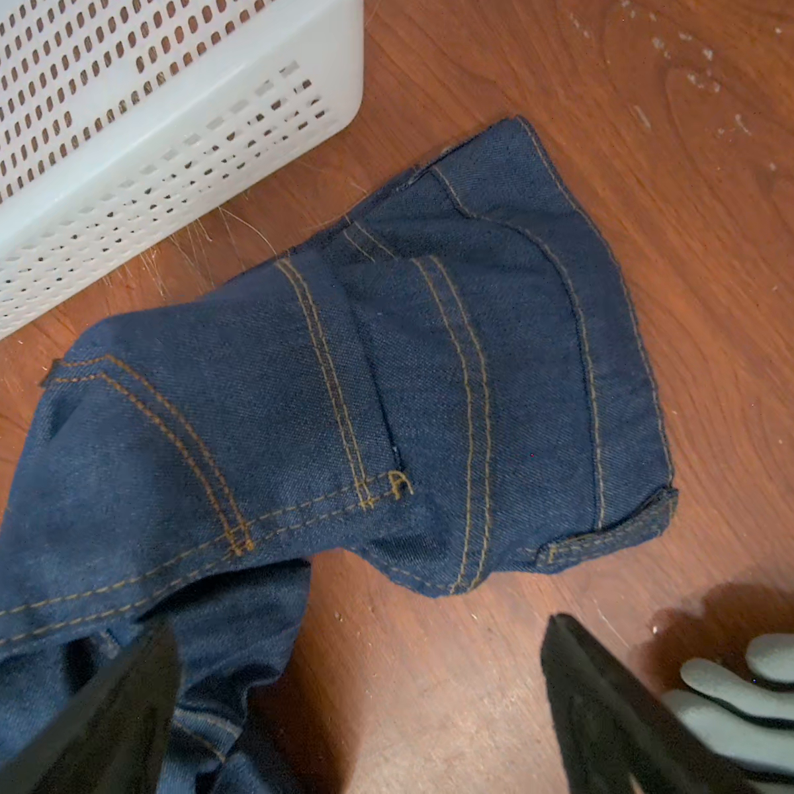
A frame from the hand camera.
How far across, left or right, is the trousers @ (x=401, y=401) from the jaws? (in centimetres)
1.3 cm right

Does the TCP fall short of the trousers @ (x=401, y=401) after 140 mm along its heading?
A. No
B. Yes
A

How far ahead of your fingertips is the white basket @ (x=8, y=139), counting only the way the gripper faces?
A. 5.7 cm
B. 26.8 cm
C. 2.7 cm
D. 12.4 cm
B

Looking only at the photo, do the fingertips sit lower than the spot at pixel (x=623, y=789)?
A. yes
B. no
B

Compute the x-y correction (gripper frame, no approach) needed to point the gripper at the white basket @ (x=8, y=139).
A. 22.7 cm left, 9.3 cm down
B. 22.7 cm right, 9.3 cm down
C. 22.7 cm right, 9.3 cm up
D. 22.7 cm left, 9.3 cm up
D

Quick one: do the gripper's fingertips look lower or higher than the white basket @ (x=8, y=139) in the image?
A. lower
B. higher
A

